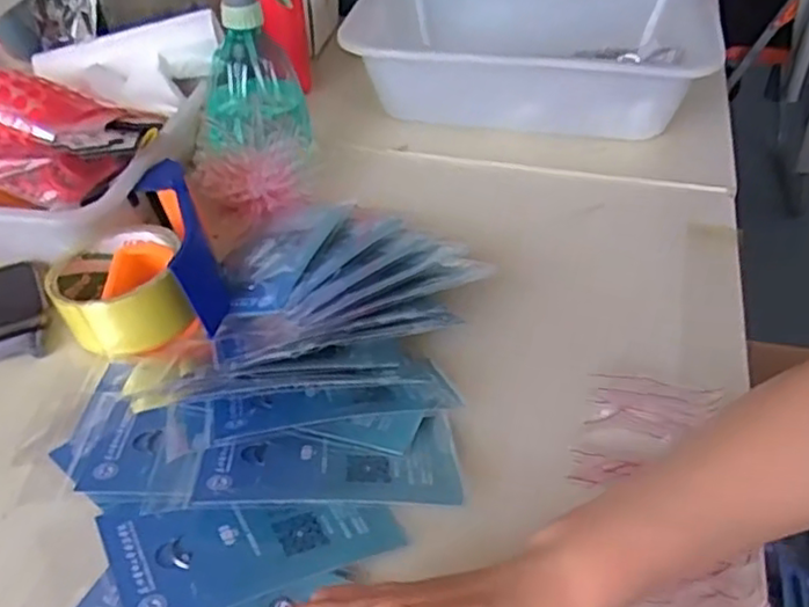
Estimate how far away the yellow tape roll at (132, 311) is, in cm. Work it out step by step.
Edge pixels: (47, 300), (178, 240)
Real span ≈ 9.5 cm
Apparent span = √((178 - 47)² + (300 - 240)²) = 144 px
Focal length ≈ 750 px
Distance from the camera = focal length · real span / apparent span = 750 · 9.5 / 144 = 49.5 cm
